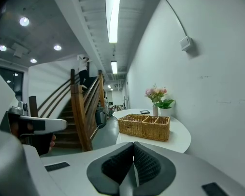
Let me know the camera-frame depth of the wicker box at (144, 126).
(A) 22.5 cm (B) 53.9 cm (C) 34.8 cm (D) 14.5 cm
(C) 34.8 cm
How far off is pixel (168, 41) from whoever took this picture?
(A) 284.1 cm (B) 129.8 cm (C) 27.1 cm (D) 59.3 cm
(D) 59.3 cm
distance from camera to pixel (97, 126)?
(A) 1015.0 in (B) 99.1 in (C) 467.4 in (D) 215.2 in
(B) 99.1 in
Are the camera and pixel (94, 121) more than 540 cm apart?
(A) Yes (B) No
(B) No
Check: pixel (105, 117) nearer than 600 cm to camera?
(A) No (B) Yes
(B) Yes
